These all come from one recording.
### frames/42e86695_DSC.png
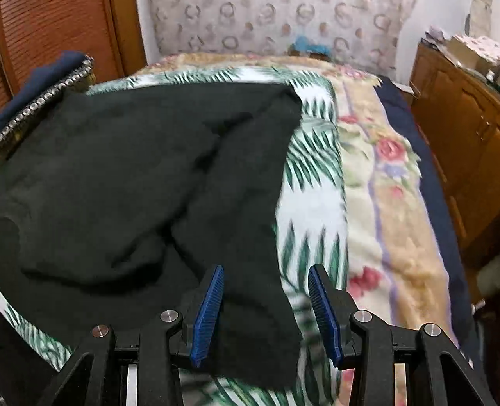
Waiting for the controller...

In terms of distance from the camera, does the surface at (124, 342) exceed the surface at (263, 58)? No.
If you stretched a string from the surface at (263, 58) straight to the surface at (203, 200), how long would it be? Close to 137.3cm.
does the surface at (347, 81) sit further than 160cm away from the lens No.
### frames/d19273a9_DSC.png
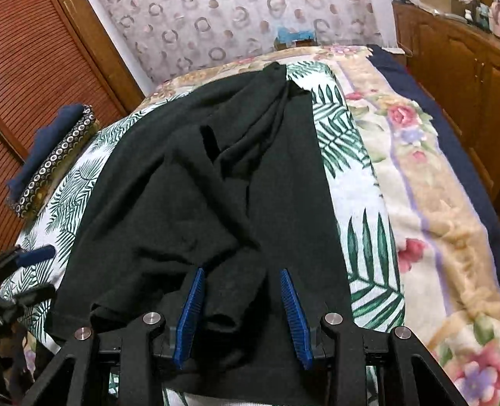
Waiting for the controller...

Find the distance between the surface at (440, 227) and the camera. Around 36.7cm.
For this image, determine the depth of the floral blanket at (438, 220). Roughly 37.9cm from the viewpoint.
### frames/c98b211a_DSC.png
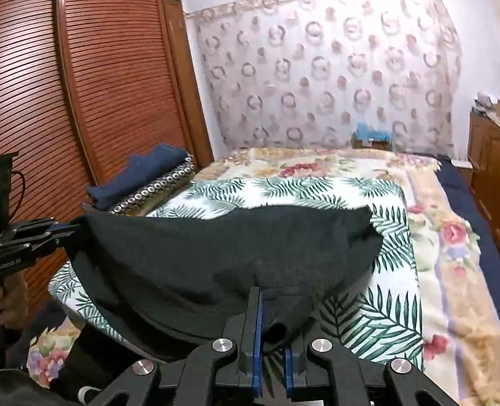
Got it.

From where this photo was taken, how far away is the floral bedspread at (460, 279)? Roughly 51.3cm from the viewpoint.
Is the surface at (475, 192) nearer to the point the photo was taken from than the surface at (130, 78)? No.
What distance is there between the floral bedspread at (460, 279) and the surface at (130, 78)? Roughly 160.4cm in a straight line.
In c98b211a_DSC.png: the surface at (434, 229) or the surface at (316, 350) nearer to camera That's the surface at (316, 350).
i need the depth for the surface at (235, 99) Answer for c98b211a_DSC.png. Close to 235.7cm.
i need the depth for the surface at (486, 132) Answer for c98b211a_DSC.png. Roughly 122.5cm.
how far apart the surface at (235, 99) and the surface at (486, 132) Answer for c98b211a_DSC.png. I get 216.9cm.
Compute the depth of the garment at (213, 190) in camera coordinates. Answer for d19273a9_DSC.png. Depth: 17.1cm.
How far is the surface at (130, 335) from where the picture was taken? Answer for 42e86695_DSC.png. Estimated at 6.9cm.
